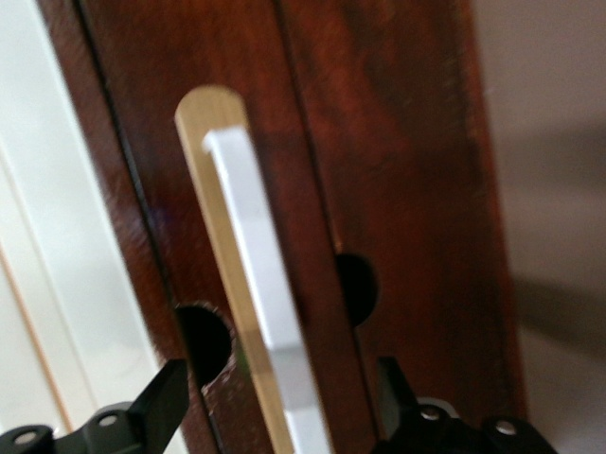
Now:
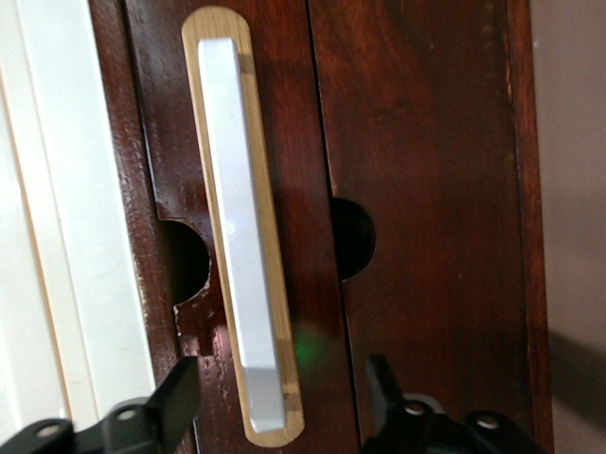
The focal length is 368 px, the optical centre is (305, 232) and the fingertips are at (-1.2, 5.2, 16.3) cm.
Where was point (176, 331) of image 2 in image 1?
[207, 413]
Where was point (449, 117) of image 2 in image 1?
[427, 164]
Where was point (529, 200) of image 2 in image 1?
[495, 225]
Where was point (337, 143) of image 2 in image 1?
[336, 203]
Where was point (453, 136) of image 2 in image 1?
[432, 181]
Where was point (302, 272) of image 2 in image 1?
[318, 328]
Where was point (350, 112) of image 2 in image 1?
[345, 172]
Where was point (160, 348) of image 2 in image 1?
[195, 439]
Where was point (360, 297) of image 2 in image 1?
[370, 339]
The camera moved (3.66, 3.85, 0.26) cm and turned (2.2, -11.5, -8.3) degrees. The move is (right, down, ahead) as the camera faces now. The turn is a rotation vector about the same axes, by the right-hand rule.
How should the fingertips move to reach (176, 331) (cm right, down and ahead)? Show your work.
Same point in image 1: (207, 413)
Lens distortion: small
Without the rotation = (207, 413) rotated by (-2.2, 11.5, 8.3) degrees = (256, 413)
Parallax in y = 413 - 331 = 82 px
Pixels from centre = 413 - 232 = 181 px
Depth = (focal length * move down - pixels from centre * move ahead) / parallax = (368 * 3.85 - 181 * 0.26) / 82 = (1416.8 - 47.06) / 82 = 1369.74 / 82 = 16.7 cm
Right of the camera = (x - centre x) * depth / focal length = (176 - 305) * 16.7 / 368 = -5.9 cm
Down from the camera = (y - centre y) * depth / focal length = (331 - 232) * 16.7 / 368 = 4.5 cm
Offset = (right, down, depth) - fingertips = (-5.9, 4.5, 16.7) - (-1.2, 5.2, 16.3) = (-4.7, -0.7, 0.4) cm
Between the fingers? maybe
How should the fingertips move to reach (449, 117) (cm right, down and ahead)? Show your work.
Same point in image 1: (427, 164)
Lens distortion: small
Without the rotation = (427, 164) rotated by (-2.2, 11.5, 8.3) degrees = (524, 198)
Parallax in y = 198 - 117 = 81 px
Pixels from centre = 198 - 232 = -34 px
Depth = (focal length * move down - pixels from centre * move ahead) / parallax = (368 * 3.85 - (-34) * 0.26) / 81 = (1416.8 - (-8.84)) / 81 = 1425.64 / 81 = 17.6 cm
Right of the camera = (x - centre x) * depth / focal length = (449 - 305) * 17.6 / 368 = 6.9 cm
Down from the camera = (y - centre y) * depth / focal length = (117 - 232) * 17.6 / 368 = -5.5 cm
Offset = (right, down, depth) - fingertips = (6.9, -5.5, 17.6) - (-1.2, 5.2, 16.3) = (8.1, -10.7, 1.3) cm
Between the fingers? no
